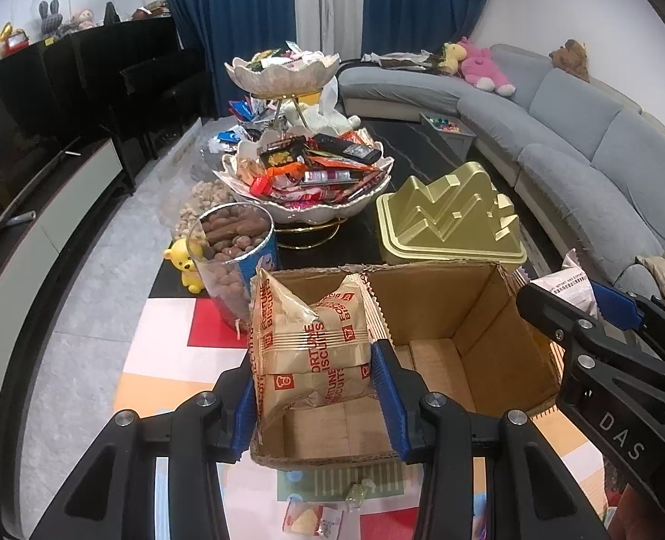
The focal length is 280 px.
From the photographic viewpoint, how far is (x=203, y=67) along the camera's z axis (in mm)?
1738

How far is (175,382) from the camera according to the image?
30.2cm

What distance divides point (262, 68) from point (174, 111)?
1.525 metres

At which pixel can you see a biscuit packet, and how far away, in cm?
(312, 353), 9.3 cm

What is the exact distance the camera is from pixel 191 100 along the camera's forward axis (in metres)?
1.572

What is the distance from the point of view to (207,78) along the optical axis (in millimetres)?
1771

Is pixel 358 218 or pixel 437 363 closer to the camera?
pixel 437 363

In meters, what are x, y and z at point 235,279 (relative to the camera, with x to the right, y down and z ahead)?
(-0.098, 0.009, 0.276)

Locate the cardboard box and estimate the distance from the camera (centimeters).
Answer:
(476, 330), 29.0 centimeters

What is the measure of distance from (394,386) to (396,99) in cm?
181.4

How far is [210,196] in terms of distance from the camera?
424 mm

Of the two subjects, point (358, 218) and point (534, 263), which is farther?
point (534, 263)

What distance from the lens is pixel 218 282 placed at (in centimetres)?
28.2

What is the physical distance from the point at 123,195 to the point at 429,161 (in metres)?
1.642

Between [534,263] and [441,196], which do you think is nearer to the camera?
[441,196]

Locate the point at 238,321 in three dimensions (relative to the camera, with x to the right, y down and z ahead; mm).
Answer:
(-118, 64, 337)

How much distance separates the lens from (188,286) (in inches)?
15.85

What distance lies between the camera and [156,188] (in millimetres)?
1367

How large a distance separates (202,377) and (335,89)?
646 millimetres
